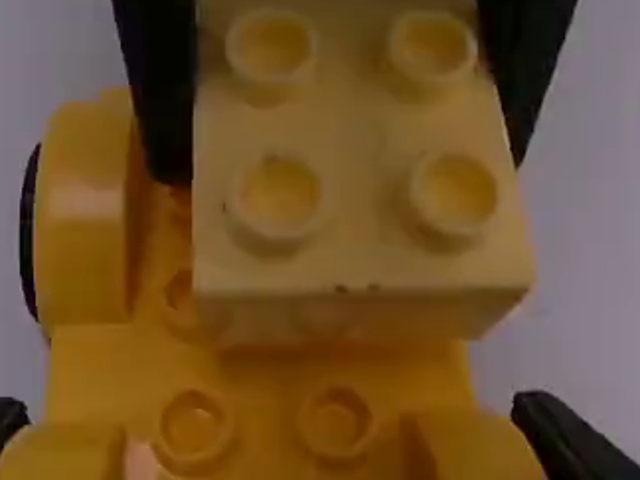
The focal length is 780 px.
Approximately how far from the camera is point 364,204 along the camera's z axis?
74mm

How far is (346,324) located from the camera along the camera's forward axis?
79mm

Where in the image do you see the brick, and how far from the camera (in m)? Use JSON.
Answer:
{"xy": [362, 149], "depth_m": 0.076}

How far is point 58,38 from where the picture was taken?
0.492 feet

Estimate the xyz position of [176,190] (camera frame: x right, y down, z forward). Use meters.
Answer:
(-0.017, -0.006, 0.091)

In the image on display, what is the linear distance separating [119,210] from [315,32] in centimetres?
2.9

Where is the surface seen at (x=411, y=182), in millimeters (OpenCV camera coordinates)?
(9, -5, 73)

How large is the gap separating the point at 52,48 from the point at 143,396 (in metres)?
0.09

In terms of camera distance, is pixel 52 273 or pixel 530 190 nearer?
pixel 52 273

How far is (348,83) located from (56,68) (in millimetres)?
88

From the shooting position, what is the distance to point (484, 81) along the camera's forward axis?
0.08 metres

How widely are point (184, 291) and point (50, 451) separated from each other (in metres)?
0.02

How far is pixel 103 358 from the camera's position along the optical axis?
0.09m

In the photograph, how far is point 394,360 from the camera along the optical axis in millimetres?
88

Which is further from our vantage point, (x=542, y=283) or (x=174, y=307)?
(x=542, y=283)

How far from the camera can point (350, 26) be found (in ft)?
0.27

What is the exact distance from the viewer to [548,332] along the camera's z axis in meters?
0.12

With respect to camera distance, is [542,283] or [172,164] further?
[542,283]
